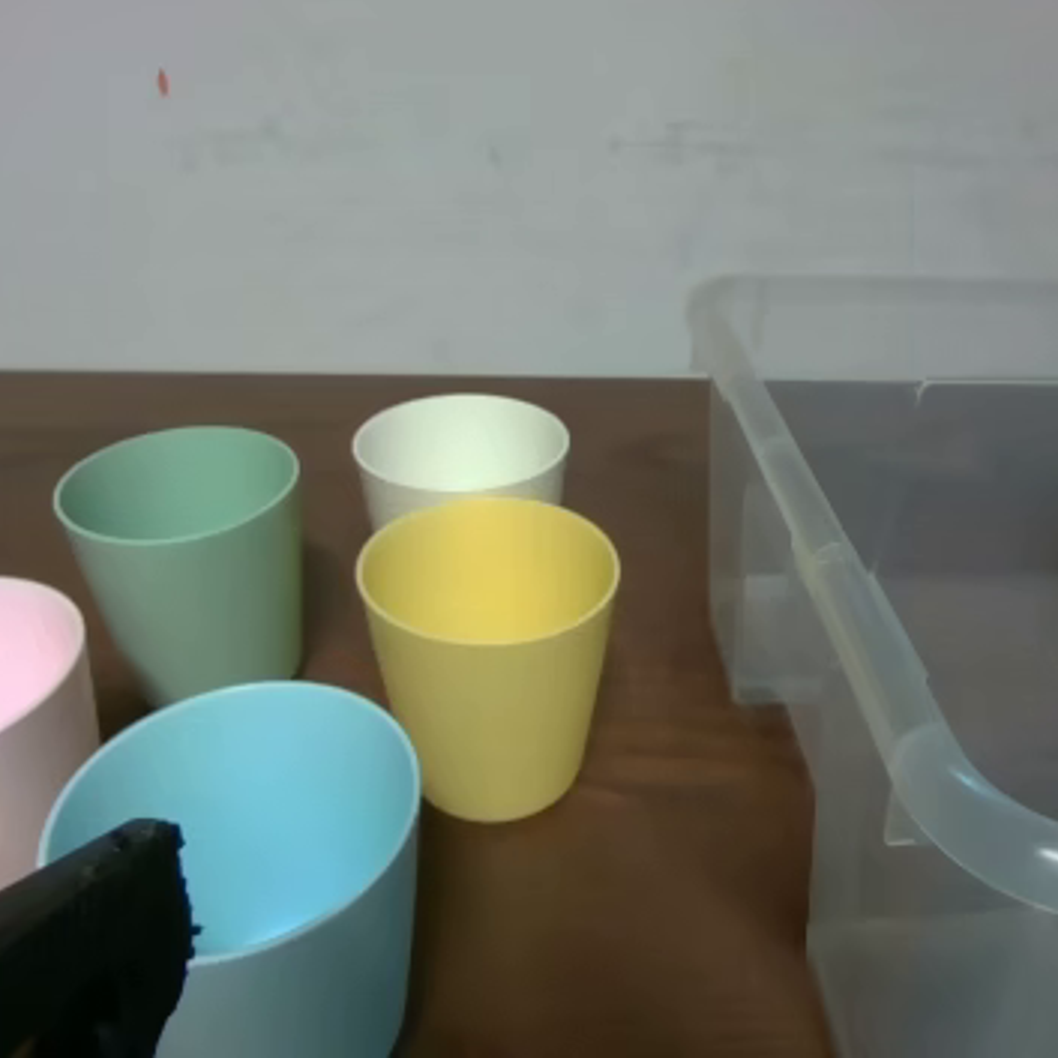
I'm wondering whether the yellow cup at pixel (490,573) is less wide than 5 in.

Yes

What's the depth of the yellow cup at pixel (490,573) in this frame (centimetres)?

32.9 cm from the camera.

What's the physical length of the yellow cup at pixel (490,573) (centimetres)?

Maybe 10.0 cm.

